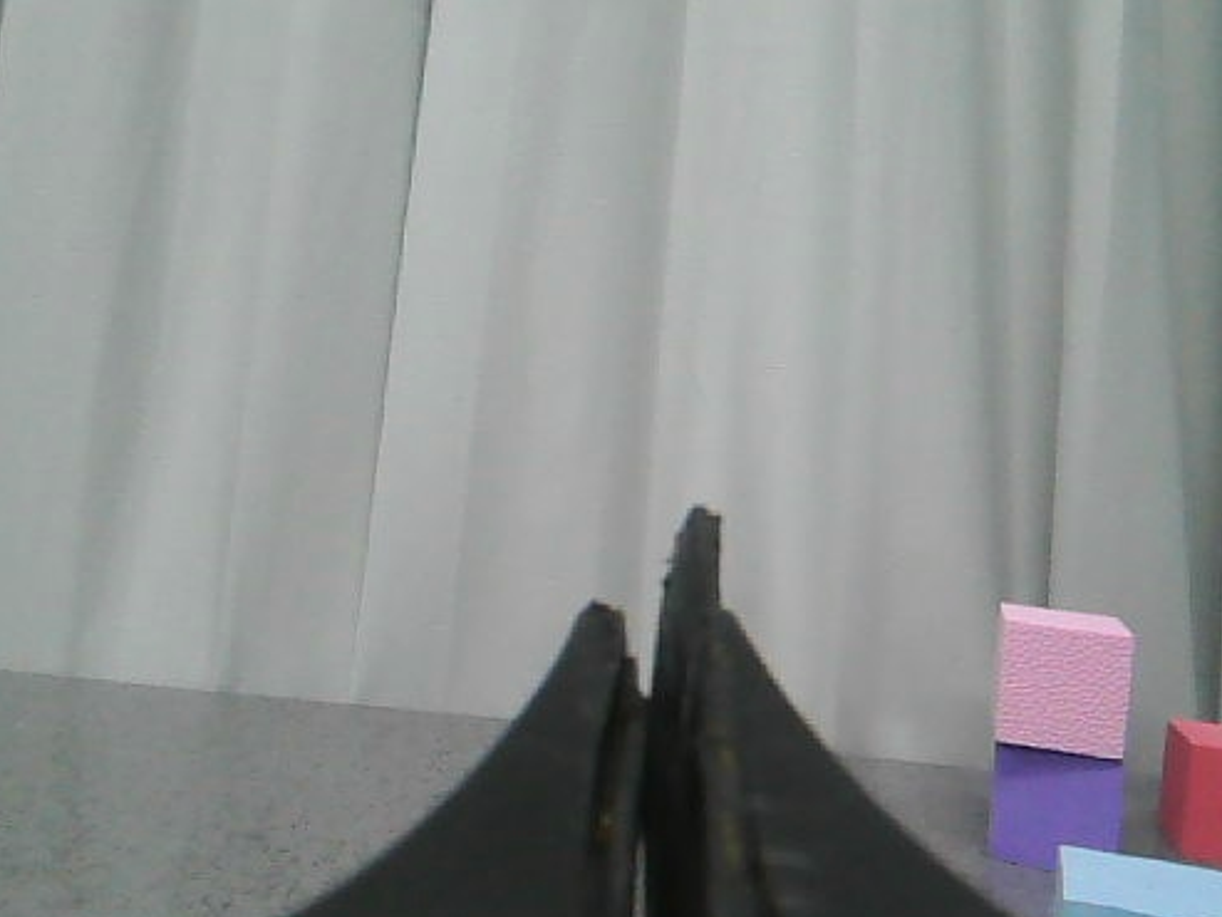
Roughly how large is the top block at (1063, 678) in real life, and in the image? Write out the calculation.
Real size ~ 6.8 cm
Opposite edges: (1056, 750), (1070, 612)
Size in pixels = sqrt((1070 - 1056)**2 + (750 - 612)**2) = 139 px
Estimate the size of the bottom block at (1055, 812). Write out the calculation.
Real size ~ 5.7 cm
Opposite edges: (1052, 869), (1060, 753)
Size in pixels = sqrt((1060 - 1052)**2 + (869 - 753)**2) = 116 px
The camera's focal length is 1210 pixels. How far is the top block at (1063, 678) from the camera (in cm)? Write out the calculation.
Depth = focal length * real size / size in pixels = 1210 * 6.8 / 139 = 59.2 cm
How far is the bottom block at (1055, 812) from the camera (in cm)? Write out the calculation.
Depth = focal length * real size / size in pixels = 1210 * 5.7 / 116 = 59.5 cm
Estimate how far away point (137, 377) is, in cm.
81.1
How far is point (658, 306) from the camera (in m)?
0.795
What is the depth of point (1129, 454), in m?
0.761
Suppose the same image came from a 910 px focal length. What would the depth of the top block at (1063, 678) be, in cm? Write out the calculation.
Depth = focal length * real size / size in pixels = 910 * 6.8 / 139 = 44.5 cm
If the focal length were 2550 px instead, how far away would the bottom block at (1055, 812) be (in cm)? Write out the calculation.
Depth = focal length * real size / size in pixels = 2550 * 5.7 / 116 = 125.3 cm
